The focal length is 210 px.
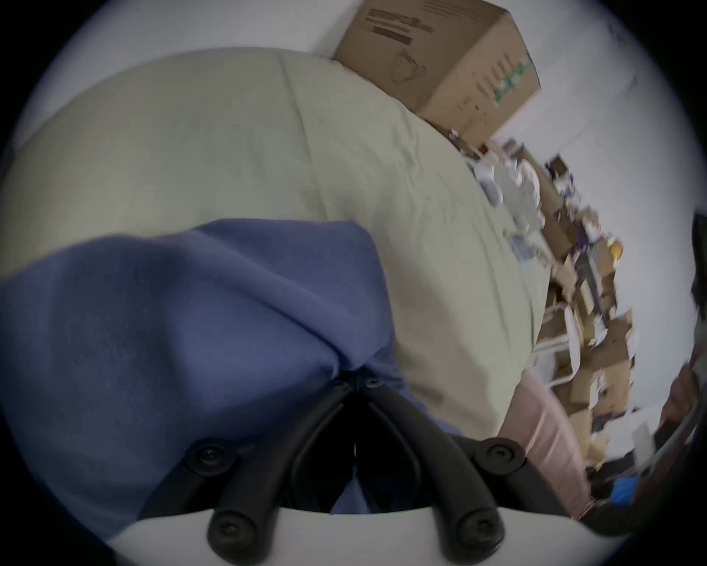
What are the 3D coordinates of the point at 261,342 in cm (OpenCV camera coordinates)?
(-4.1, 2.6, 8.5)

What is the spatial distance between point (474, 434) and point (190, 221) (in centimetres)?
26.8

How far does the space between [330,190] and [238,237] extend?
83 millimetres

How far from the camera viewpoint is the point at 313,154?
162 millimetres

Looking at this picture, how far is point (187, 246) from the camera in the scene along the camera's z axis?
0.080m

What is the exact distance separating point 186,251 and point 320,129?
190mm

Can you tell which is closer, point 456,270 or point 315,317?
point 315,317

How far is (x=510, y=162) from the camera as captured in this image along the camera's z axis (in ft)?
1.708

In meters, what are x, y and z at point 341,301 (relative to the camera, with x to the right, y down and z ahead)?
(-0.006, 0.009, 0.111)

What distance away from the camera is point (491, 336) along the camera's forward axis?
184 millimetres

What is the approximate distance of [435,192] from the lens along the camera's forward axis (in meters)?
0.241

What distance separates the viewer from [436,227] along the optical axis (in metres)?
0.203

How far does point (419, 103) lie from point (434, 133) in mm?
136

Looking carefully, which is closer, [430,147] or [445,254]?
[445,254]

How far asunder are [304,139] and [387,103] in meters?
0.375

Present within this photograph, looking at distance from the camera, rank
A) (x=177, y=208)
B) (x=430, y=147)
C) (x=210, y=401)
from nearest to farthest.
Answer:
(x=210, y=401) < (x=177, y=208) < (x=430, y=147)

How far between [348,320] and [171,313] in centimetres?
8.7

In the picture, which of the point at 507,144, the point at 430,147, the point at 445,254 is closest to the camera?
the point at 445,254

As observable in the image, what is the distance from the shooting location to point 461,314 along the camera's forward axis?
0.562 ft

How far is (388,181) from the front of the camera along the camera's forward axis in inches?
7.69

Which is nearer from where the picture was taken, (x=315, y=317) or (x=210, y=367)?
(x=210, y=367)

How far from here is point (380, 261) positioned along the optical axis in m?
0.147

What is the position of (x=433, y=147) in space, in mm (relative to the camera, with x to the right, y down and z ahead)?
(161, -273, 343)
